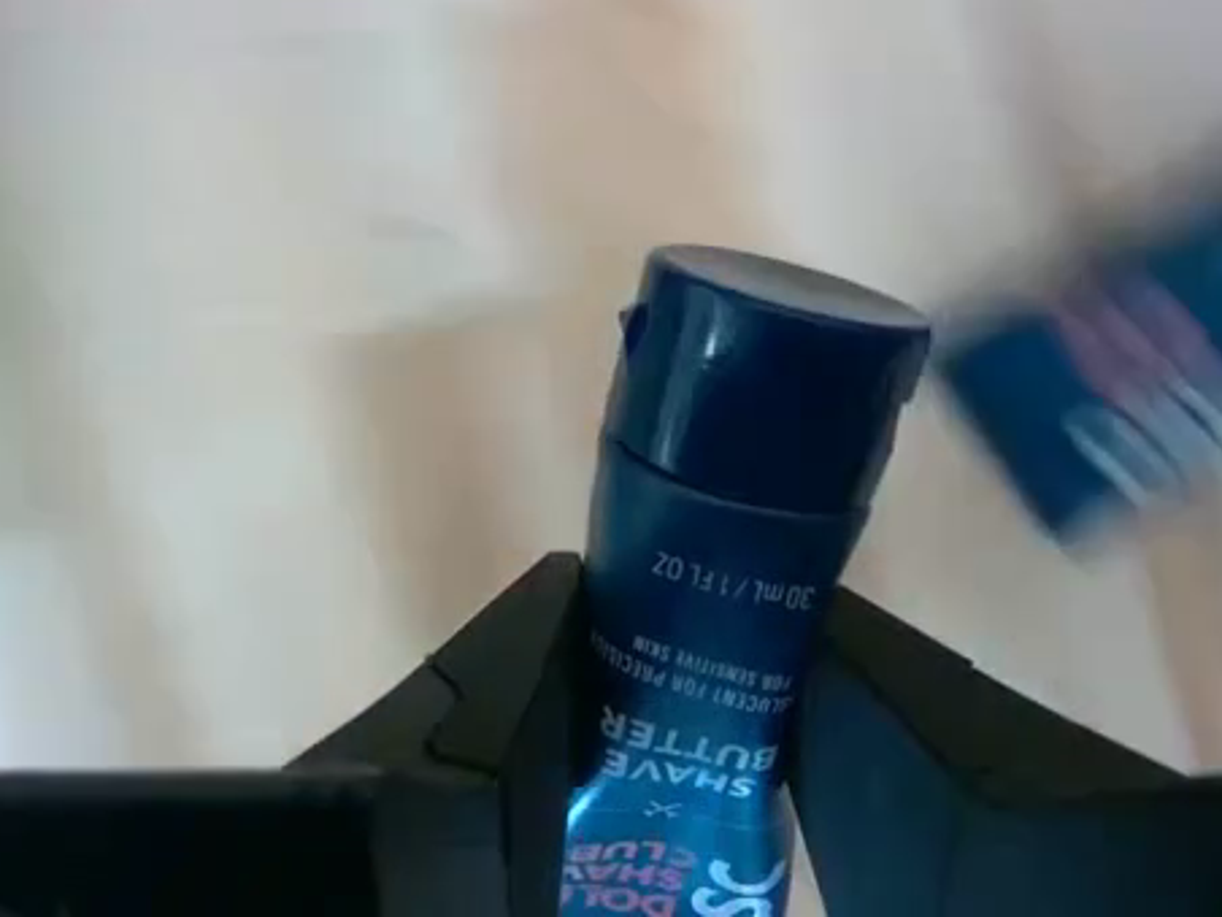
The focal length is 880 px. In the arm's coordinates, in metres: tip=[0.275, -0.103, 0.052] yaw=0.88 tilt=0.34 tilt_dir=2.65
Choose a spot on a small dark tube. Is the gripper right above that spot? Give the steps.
Small dark tube: at (761, 458)
Going straight down, the gripper lands at: (672, 590)
Gap right in the image: about 0.007 m
Gap up in the image: about 0.018 m
Image right, in the arm's axes = (cos(yaw), sin(yaw)) = (cos(0.88), sin(0.88)) = (0.637, 0.771)
Image up, in the arm's axes = (-sin(yaw), cos(yaw)) = (-0.771, 0.637)
Move = gap right * image right + gap up * image up = 0.007 * (0.637, 0.771) + 0.018 * (-0.771, 0.637) = (-0.009, 0.017) m
Target = tip + move = (0.275, -0.103) + (-0.009, 0.017) = (0.266, -0.086) m
Distance to move = sqrt((-0.009)^2 + 0.017^2) = 0.019 m
Lined up (within 0.02 m)? 0.019 < 0.02, so yes
